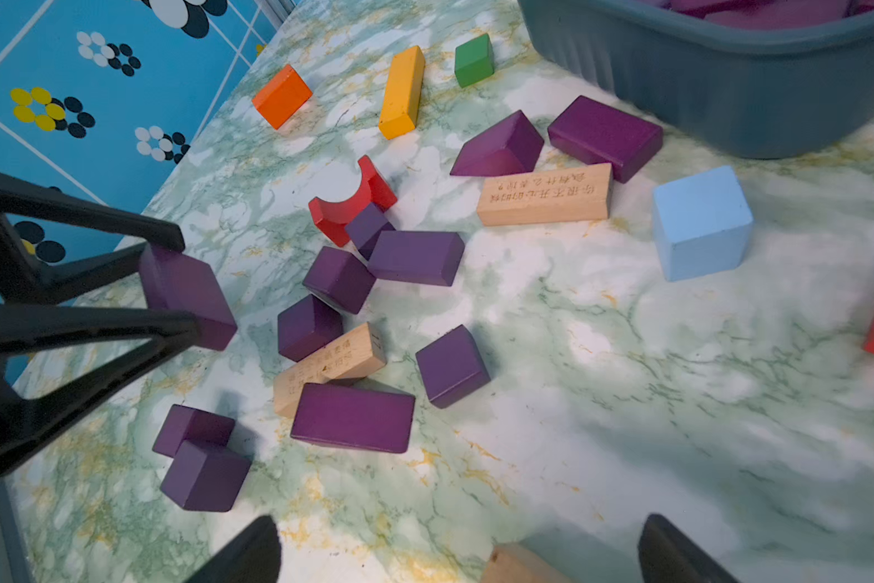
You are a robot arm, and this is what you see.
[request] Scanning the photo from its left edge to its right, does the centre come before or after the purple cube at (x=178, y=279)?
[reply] after
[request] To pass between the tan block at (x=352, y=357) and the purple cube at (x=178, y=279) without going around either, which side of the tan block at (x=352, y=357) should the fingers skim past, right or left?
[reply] left
